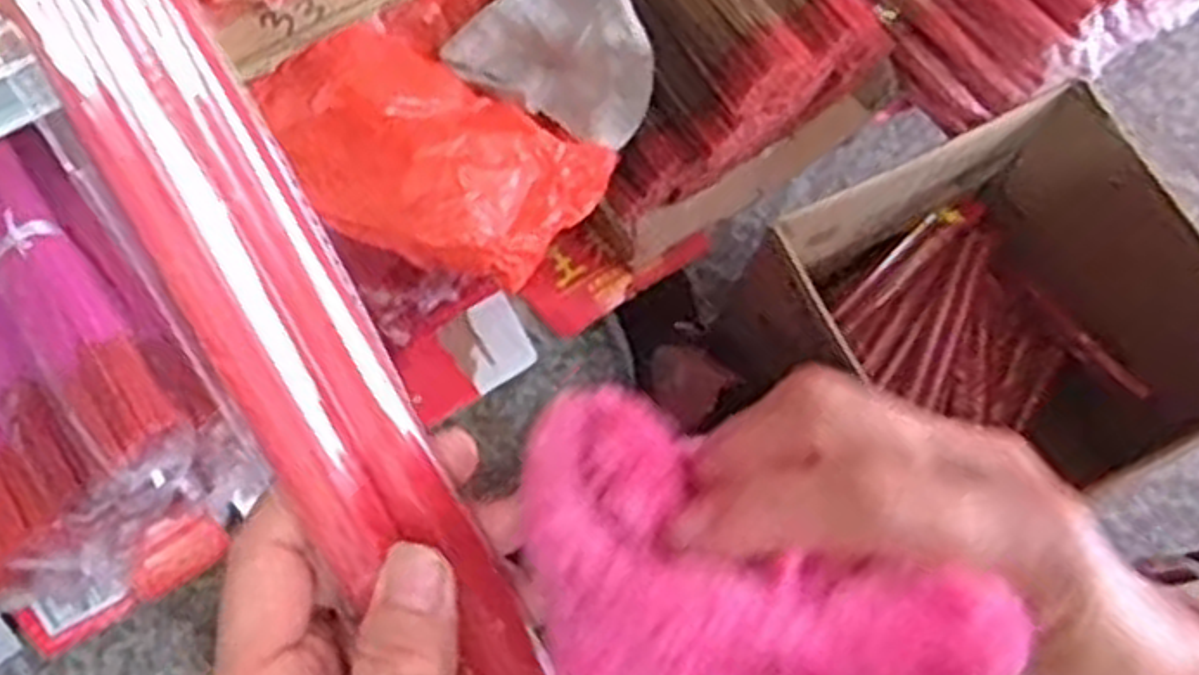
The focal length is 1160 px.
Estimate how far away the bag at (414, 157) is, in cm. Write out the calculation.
Opposite edges: (262, 79), (556, 242)
Actual span ≈ 26.6 cm
Span in the image = √((556 - 262)² + (242 - 79)²) = 336 px
Distance = focal length · actual span / span in the image = 1160 · 26.6 / 336 = 91.8 cm
